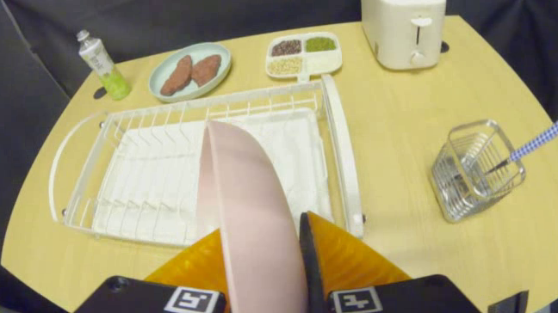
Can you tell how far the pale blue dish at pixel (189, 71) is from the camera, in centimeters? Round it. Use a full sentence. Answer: The distance between the lens and the pale blue dish at pixel (189, 71) is 59 centimeters.
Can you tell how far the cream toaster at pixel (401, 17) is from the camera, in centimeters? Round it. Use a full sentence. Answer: The distance between the lens and the cream toaster at pixel (401, 17) is 37 centimeters.
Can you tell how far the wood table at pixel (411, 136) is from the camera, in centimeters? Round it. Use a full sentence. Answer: The distance between the lens and the wood table at pixel (411, 136) is 39 centimeters.
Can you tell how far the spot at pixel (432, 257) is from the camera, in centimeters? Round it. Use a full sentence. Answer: The distance between the lens and the spot at pixel (432, 257) is 27 centimeters.
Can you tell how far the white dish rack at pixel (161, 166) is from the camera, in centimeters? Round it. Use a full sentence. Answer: The distance between the lens and the white dish rack at pixel (161, 166) is 44 centimeters.
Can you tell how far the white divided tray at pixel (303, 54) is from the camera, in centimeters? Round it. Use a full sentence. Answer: The distance between the lens and the white divided tray at pixel (303, 54) is 55 centimeters.
